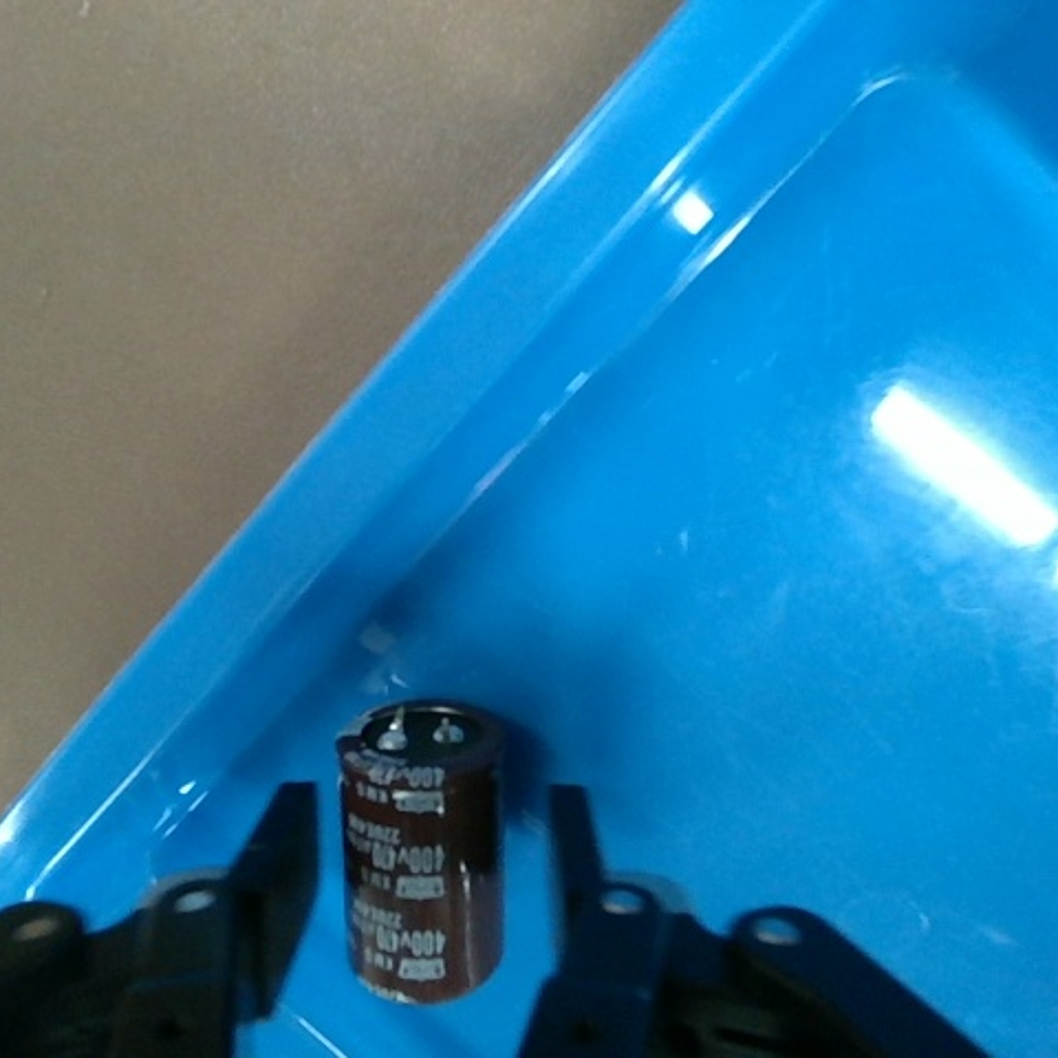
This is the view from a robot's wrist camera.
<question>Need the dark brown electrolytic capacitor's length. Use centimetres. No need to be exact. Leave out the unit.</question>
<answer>5</answer>
